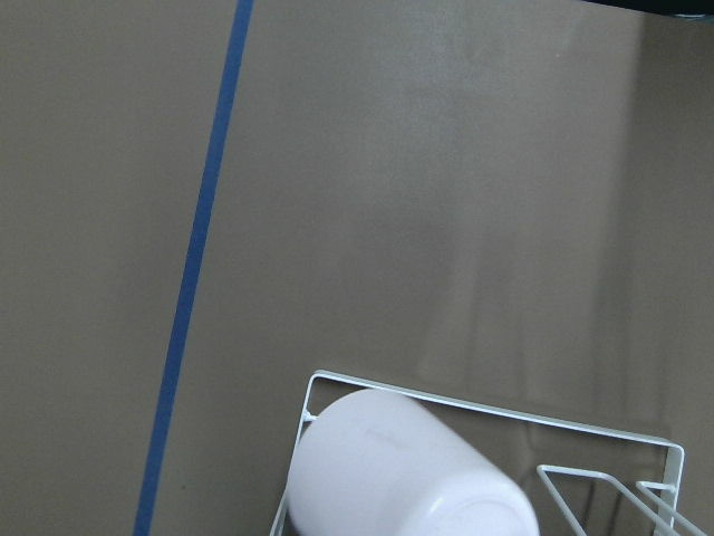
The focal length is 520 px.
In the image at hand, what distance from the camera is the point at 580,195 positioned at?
32.6cm

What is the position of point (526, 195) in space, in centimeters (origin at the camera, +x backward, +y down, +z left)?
(-32.6, -4.4, -10.6)

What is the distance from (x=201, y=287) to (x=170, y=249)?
31 mm

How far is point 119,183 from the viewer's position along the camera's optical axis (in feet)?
1.068

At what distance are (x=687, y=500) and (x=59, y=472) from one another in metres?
0.391

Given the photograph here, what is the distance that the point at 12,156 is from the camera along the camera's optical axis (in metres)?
0.326

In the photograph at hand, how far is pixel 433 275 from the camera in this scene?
32.4 cm

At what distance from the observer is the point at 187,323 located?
32.3 centimetres

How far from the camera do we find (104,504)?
0.318 meters

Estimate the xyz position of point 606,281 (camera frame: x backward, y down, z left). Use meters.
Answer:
(-0.324, 0.010, -0.156)

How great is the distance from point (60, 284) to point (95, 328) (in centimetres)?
3.6

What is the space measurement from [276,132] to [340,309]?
120 millimetres

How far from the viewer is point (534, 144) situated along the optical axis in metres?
0.327

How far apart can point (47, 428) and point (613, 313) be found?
1.181 ft

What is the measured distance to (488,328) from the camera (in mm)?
323

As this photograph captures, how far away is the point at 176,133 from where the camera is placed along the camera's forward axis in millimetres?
327

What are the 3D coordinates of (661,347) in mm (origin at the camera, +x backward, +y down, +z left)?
(-323, 51, -190)

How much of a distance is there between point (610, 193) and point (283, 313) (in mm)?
220
